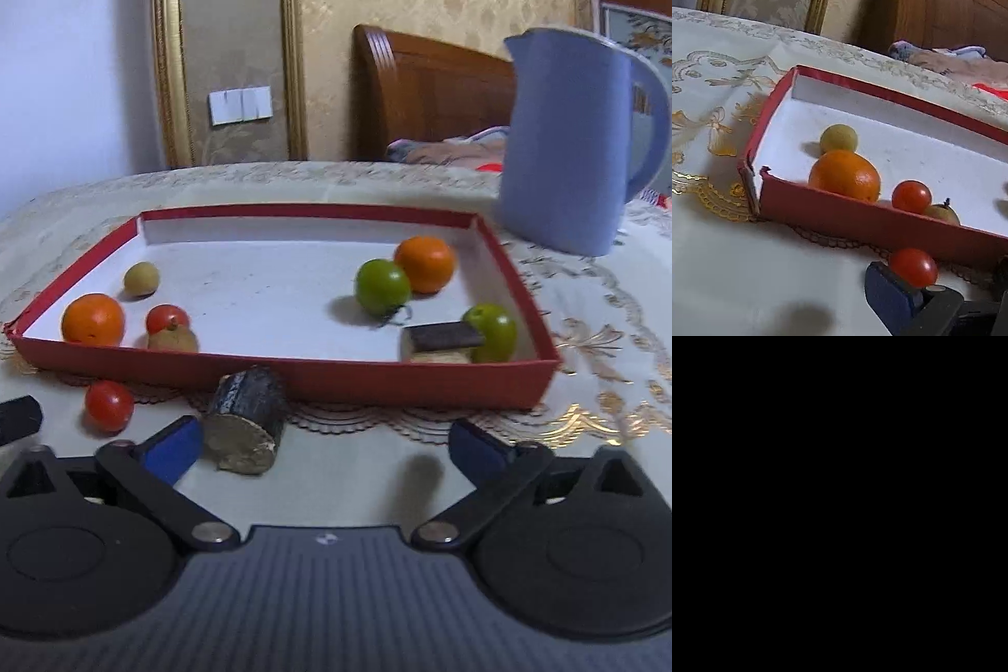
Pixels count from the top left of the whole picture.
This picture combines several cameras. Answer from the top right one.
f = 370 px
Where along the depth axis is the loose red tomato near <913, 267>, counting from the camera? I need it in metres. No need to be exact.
0.19 m

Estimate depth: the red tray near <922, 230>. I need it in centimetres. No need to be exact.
21 cm

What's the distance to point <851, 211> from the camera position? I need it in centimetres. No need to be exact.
20 cm

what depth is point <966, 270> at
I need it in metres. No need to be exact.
0.23 m

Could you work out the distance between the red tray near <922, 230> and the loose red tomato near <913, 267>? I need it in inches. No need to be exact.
1 in

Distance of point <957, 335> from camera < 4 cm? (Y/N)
N

